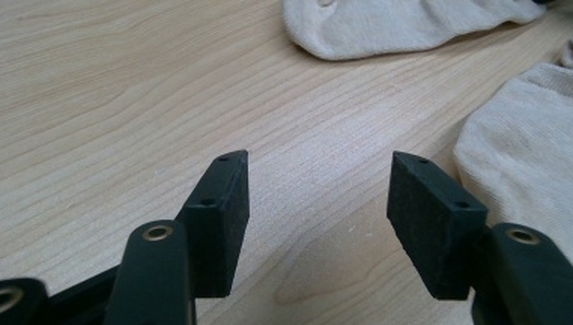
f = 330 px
Between the spot at pixel x=74, y=200 and the spot at pixel x=406, y=306, the lens is nearest to the spot at pixel x=406, y=306.
Between the spot at pixel x=191, y=217 and the spot at pixel x=251, y=223, the lens is nearest to the spot at pixel x=191, y=217.
Between the spot at pixel x=454, y=197 and the spot at pixel x=6, y=163, the lens is nearest to the spot at pixel x=454, y=197.
The camera depth at the spot at pixel x=215, y=206 is 71mm.
